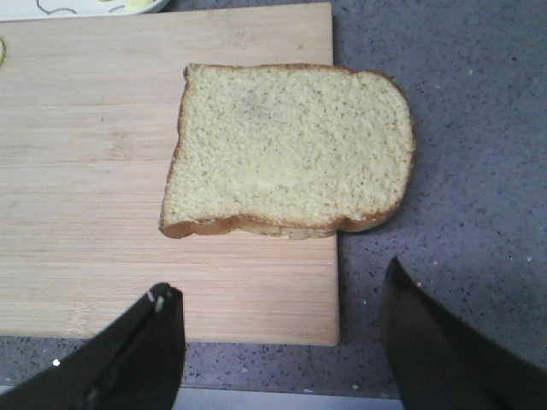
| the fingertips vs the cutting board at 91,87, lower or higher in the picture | lower |
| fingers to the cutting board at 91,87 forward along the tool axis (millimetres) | 211 |
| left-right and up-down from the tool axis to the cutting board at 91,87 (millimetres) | left: 132 and up: 37 |
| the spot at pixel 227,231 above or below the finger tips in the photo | above |
